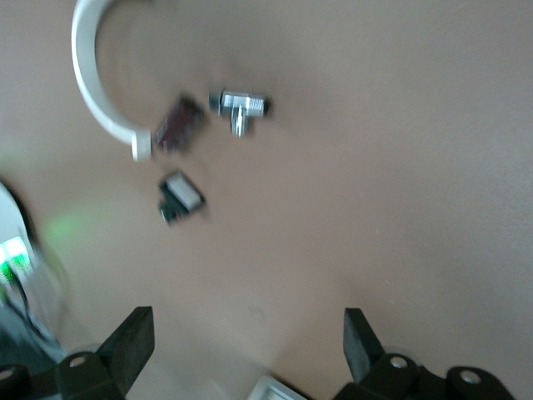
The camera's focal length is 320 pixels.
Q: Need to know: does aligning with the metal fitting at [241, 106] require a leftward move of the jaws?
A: Yes.
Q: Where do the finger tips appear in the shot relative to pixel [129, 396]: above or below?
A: Above.
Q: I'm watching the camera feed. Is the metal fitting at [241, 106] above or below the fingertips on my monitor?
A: Above.
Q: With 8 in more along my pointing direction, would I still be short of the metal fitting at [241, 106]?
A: No.
